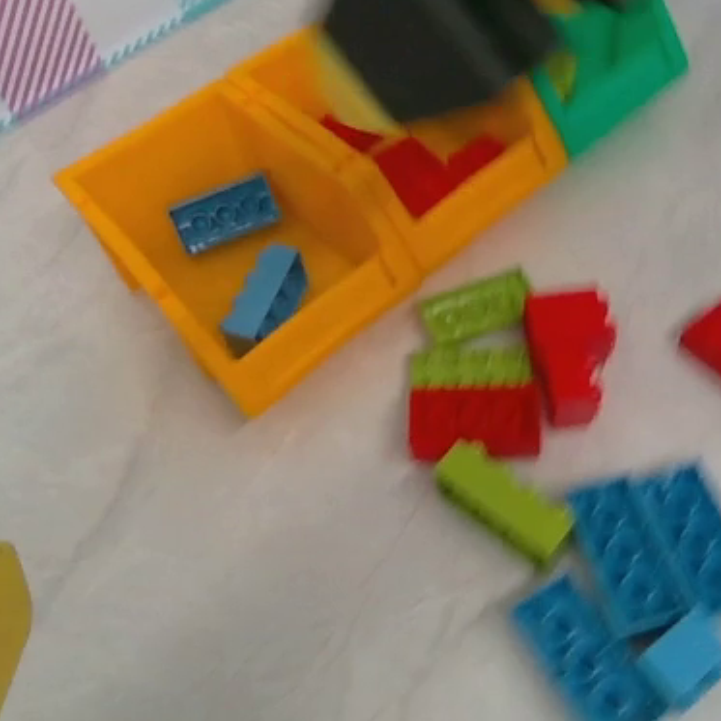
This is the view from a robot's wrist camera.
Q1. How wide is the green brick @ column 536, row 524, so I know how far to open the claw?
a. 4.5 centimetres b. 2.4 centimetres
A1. b

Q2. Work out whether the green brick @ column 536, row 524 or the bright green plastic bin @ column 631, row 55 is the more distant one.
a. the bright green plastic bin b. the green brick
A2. a

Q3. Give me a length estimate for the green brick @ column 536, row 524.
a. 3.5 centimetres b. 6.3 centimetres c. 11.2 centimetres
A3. b

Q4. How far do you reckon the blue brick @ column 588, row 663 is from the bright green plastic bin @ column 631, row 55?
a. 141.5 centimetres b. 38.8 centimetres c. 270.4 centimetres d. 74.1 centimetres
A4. b

